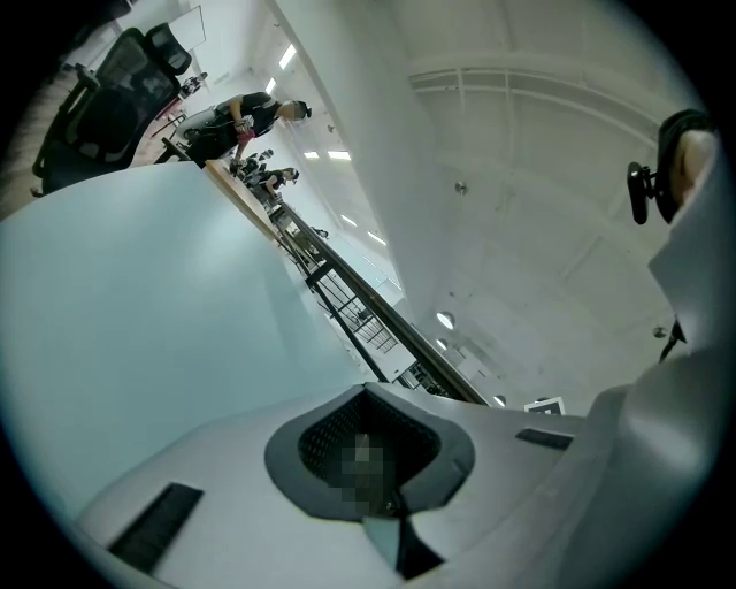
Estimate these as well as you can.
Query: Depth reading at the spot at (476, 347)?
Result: 16.2 ft
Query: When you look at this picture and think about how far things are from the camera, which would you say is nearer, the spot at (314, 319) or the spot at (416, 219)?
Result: the spot at (314, 319)
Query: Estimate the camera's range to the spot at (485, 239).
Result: 9.1 ft
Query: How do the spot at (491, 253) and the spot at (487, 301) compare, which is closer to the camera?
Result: the spot at (491, 253)
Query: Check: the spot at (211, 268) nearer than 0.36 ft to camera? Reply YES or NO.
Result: NO
